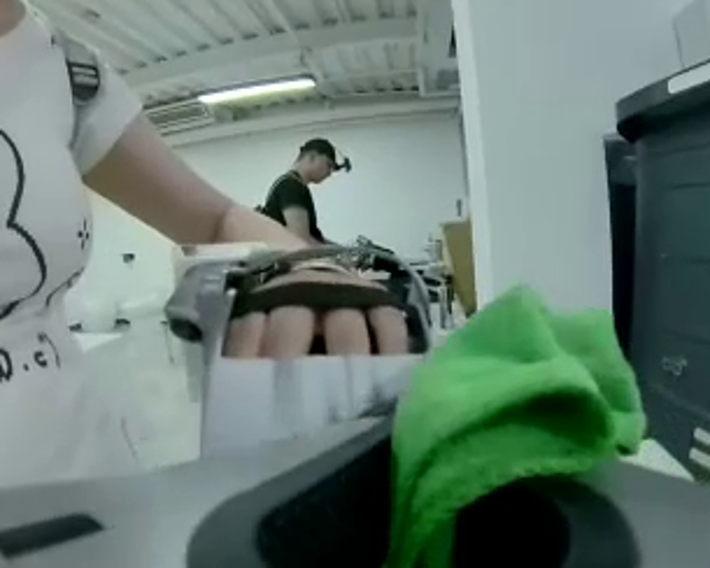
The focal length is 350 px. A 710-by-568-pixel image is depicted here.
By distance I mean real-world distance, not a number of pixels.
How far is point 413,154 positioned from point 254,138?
178.5 centimetres

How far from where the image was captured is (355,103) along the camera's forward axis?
348.2 cm

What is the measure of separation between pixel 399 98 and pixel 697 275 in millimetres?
3584

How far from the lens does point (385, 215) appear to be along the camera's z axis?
360.5 centimetres

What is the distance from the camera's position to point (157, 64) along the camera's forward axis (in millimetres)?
2772

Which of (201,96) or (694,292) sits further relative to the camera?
(201,96)

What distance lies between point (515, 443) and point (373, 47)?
11.162 feet

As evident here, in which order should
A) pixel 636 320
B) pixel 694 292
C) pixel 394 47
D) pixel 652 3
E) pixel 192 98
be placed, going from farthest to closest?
1. pixel 192 98
2. pixel 394 47
3. pixel 652 3
4. pixel 636 320
5. pixel 694 292

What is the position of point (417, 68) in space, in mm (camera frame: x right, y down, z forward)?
(513, -1973, 2828)

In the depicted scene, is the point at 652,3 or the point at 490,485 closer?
the point at 490,485

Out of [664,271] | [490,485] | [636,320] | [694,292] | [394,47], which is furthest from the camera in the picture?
[394,47]

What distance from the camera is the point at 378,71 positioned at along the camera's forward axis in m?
3.134

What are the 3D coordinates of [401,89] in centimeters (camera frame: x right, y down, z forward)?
(43.6, -207.2, 338.9)

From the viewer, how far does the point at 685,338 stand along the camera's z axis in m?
0.418

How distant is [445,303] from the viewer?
112.3 cm

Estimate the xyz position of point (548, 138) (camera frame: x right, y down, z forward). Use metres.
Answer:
(0.341, -0.263, 0.533)

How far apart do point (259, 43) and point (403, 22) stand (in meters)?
1.206

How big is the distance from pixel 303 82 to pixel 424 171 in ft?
4.840

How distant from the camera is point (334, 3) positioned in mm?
2164

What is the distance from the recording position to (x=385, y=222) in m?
3.614

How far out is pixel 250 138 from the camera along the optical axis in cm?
378.3

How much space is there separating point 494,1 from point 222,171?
153.01 inches

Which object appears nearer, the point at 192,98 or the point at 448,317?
the point at 448,317
